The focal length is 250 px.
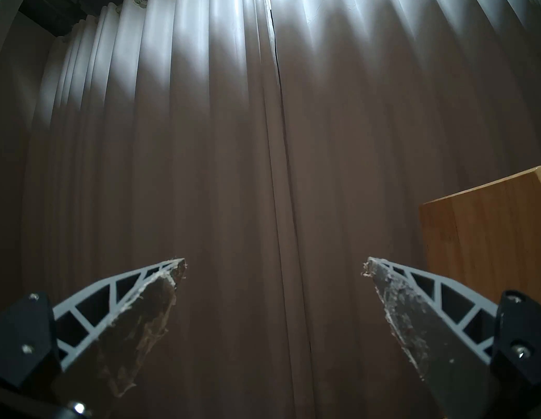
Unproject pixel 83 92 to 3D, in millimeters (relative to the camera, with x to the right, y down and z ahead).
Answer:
(-1294, -787, 1537)

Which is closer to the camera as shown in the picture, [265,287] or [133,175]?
[265,287]

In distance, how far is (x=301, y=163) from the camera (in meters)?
1.06

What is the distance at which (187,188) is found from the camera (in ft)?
3.91

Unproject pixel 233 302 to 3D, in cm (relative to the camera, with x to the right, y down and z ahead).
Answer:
(-15.5, 38.5, 105.2)

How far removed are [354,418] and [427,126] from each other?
47.33 inches

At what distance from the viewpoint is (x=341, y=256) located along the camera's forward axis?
97.6 cm

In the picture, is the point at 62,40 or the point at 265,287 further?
the point at 62,40

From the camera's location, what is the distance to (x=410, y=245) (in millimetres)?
916

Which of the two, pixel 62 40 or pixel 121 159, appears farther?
pixel 62 40

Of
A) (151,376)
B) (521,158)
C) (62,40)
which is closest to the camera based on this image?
(521,158)

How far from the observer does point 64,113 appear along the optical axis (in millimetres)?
1614

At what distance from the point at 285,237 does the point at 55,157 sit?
1.71 metres

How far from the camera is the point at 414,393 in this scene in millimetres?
826

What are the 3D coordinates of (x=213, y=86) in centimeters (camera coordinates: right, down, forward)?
(-28.7, -61.2, 121.1)

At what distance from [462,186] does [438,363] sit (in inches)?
43.51

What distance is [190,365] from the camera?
41.80 inches

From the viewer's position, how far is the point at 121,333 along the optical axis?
0.239 feet

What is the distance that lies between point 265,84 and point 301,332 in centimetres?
108.1

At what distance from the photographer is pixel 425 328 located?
7.2cm

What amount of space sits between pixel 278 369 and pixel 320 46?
1.44 metres

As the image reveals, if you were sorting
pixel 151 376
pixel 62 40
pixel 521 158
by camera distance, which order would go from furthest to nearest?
pixel 62 40 → pixel 151 376 → pixel 521 158

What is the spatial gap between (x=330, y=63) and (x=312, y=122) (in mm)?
317
